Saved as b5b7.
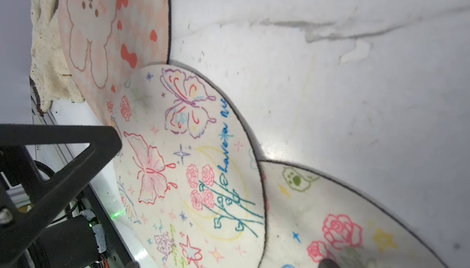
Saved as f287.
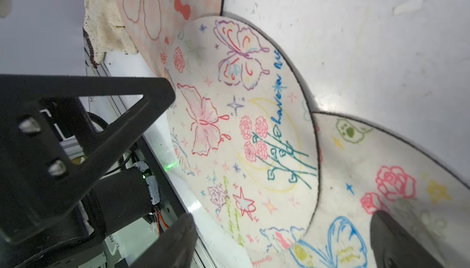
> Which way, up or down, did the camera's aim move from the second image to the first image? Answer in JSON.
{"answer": "up"}
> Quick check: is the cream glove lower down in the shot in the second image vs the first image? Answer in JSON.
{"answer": "no"}
